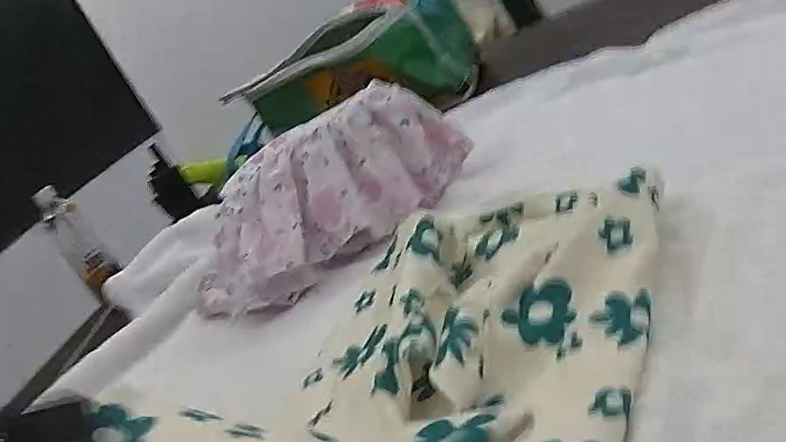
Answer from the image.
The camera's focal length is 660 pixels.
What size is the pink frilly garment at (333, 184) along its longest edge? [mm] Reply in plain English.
The longest measurement of the pink frilly garment at (333, 184) is around 206 mm.

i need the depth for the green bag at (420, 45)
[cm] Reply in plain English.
The green bag at (420, 45) has a depth from the camera of 73.0 cm.

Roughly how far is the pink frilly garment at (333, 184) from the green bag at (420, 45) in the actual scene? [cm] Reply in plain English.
A string stretched from the pink frilly garment at (333, 184) to the green bag at (420, 45) would measure 35.6 cm.

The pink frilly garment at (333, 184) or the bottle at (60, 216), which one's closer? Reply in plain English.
Of the bottle at (60, 216) and the pink frilly garment at (333, 184), the lower depth value goes to the pink frilly garment.

